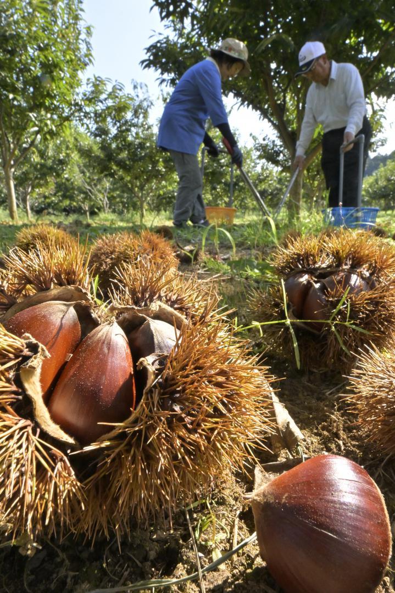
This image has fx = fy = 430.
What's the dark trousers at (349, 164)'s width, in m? 0.36 m.
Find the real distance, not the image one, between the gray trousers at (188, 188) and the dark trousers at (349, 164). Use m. 1.39 m.
